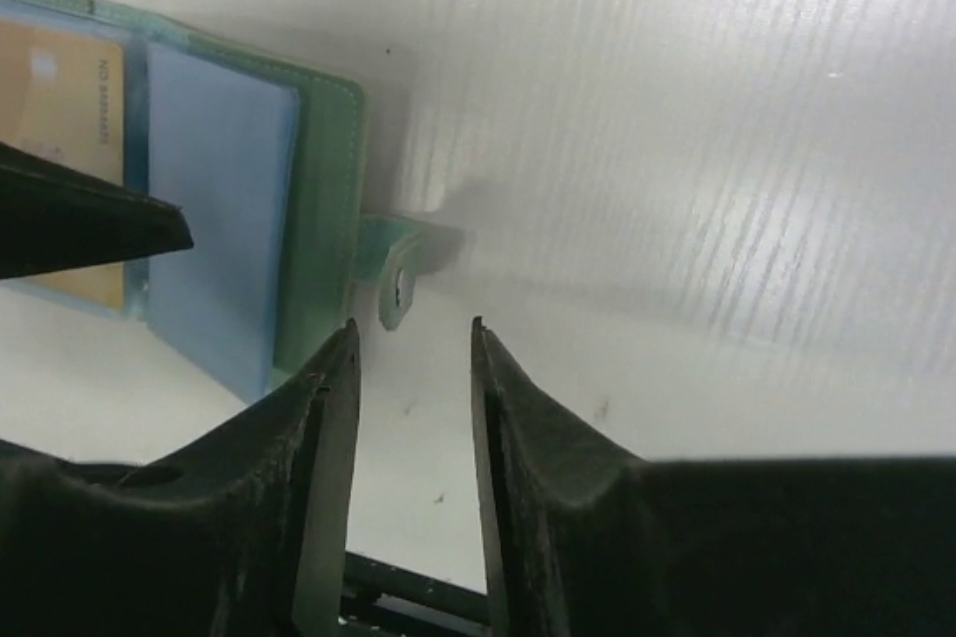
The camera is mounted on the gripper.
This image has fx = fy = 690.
The fingertips would draw even with the card holder near (246, 136) after a forward move of 0.060 m.
To be in line with the gold card, the fingertips should slide 0.113 m left.
The camera sees the gold card at a depth of 0.205 m.
The card holder near (246, 136) lies to the gripper's left.
